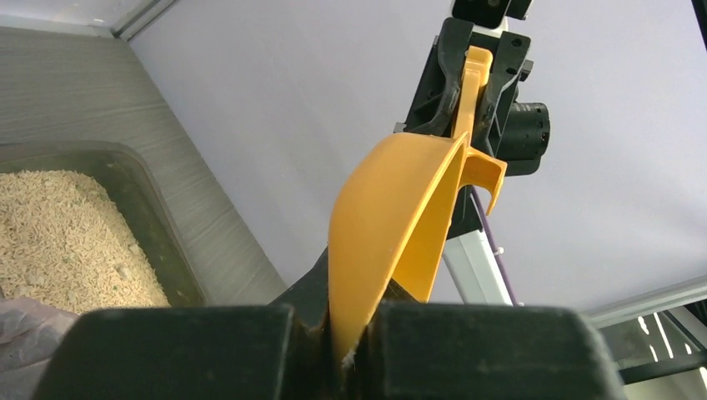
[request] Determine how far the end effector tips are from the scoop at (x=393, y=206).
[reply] Distance is 6.6 centimetres.
